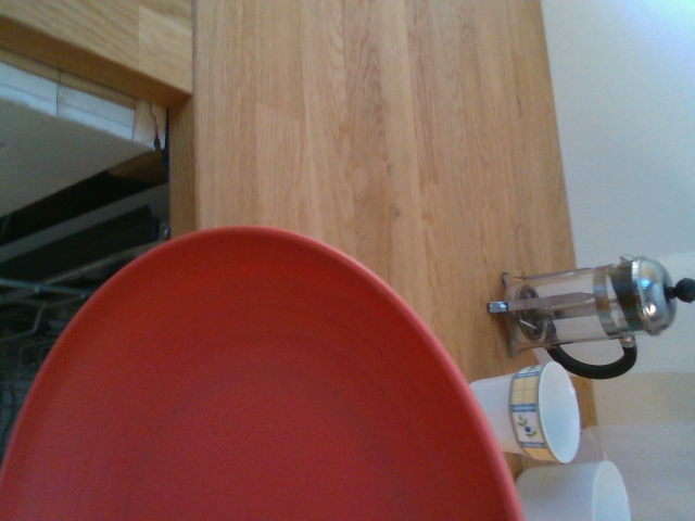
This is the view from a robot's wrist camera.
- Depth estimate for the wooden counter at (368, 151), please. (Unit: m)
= 0.527
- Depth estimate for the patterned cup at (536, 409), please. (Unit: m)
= 0.518
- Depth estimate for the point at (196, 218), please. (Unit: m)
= 0.372
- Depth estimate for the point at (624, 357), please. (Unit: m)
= 0.643
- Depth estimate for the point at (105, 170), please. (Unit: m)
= 0.430
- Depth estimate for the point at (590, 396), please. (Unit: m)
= 0.828
